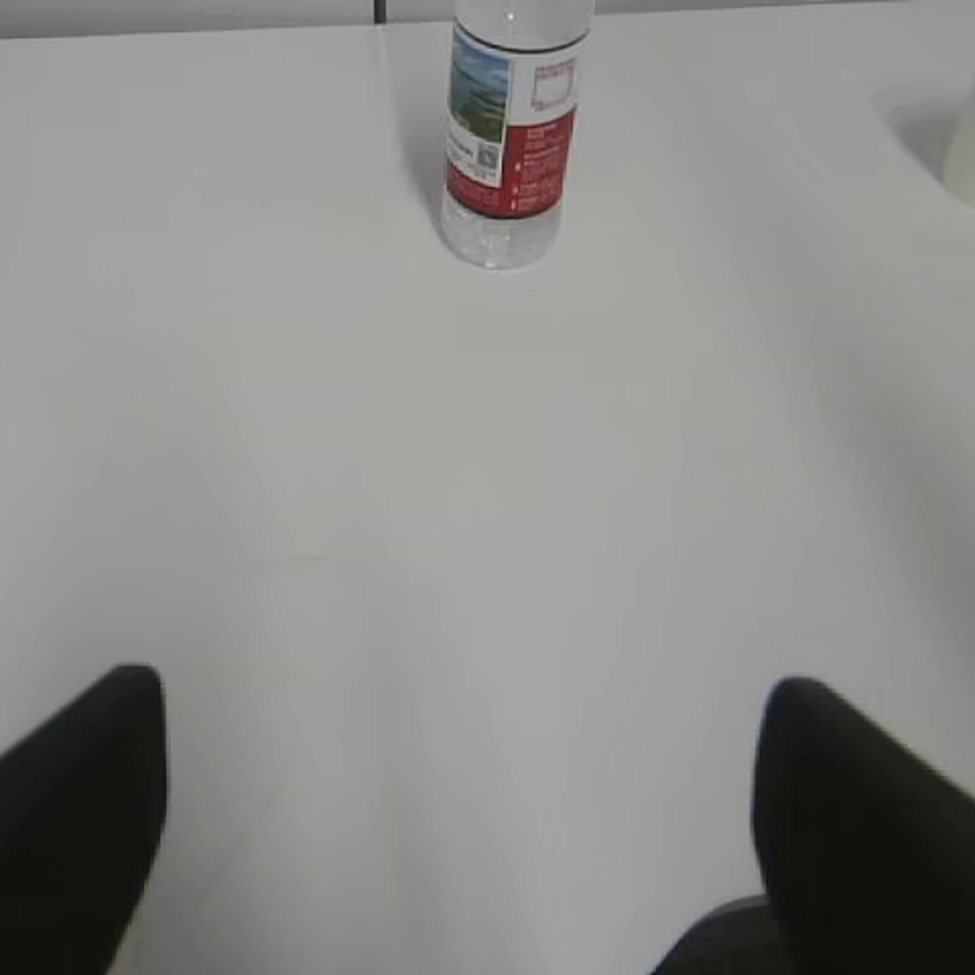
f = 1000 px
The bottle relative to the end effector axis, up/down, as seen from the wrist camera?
4.0 centimeters up

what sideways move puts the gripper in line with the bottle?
2.3 centimeters right

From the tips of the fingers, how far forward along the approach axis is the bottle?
38.3 centimeters

